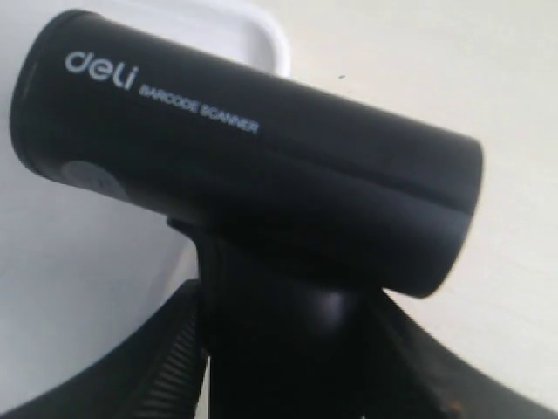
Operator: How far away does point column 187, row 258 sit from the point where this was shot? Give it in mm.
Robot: 178 mm from the camera.
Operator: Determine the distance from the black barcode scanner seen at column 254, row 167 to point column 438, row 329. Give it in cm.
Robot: About 12.6 cm.
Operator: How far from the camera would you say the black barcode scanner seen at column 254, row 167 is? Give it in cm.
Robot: I'd say 8.7 cm.
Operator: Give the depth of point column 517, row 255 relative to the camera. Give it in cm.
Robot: About 17.9 cm.
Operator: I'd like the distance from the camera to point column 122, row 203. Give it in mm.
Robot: Estimated at 185 mm.
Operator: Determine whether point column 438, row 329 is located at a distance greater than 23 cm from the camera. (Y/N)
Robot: N
